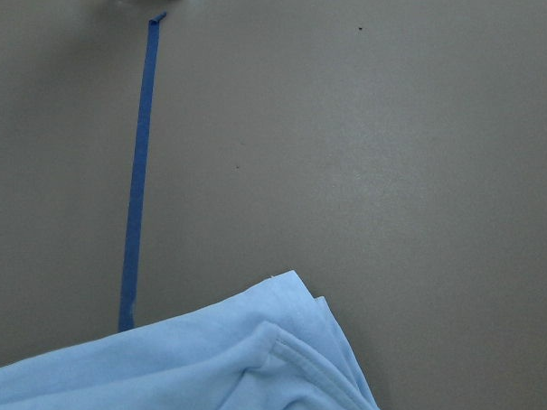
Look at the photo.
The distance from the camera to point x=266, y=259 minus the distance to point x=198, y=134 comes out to -1.7 inches.
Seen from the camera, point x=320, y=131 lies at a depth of 12.9 inches.
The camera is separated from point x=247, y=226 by 11.6 inches.
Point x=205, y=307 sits 10.6 inches from the camera.
